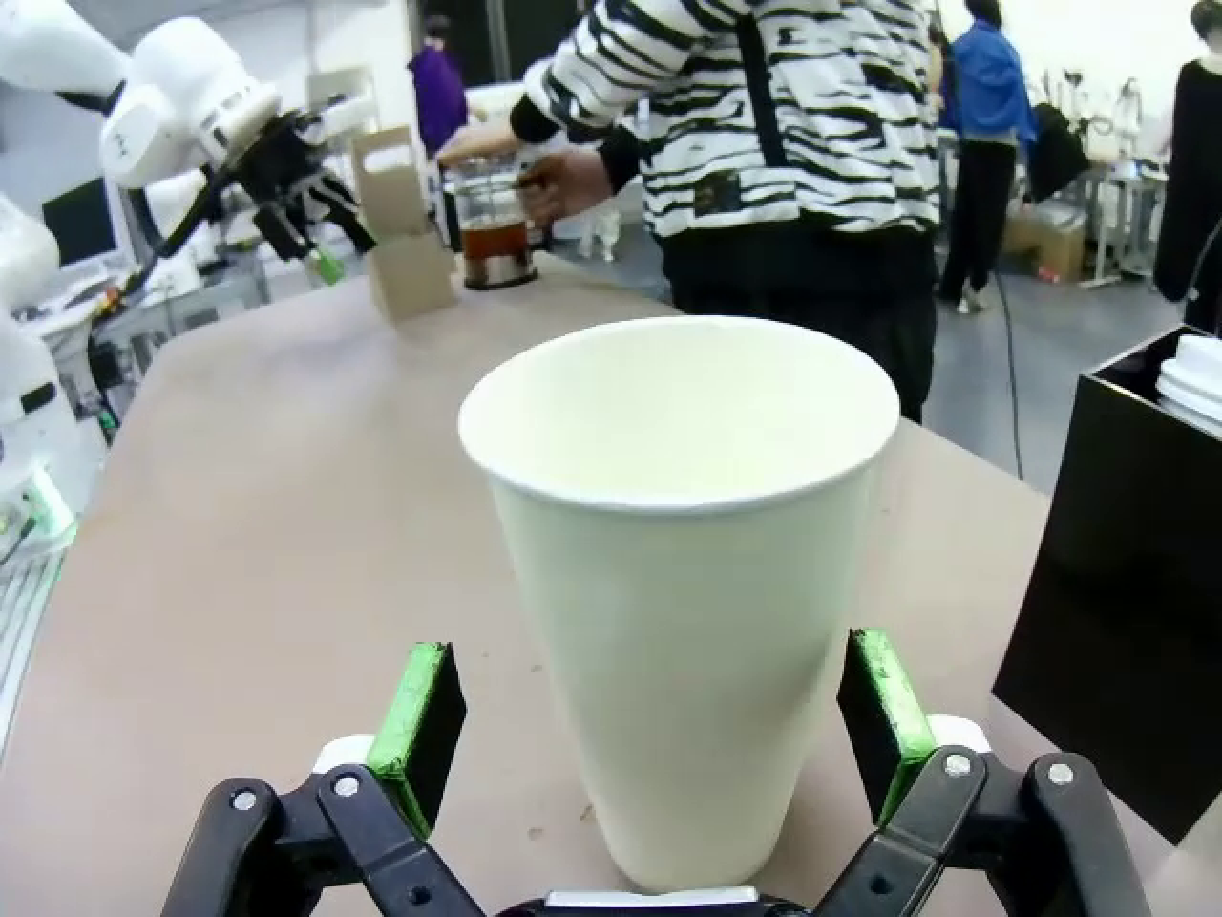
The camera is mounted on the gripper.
Q1. Wider than 0.18 m? I mean the cup.
A1. No.

Q2. the depth at the cup (metres)?
A2. ~0.115 m.

Q3. How far does the cup extend at its longest (metres)?
A3. ~0.121 m.

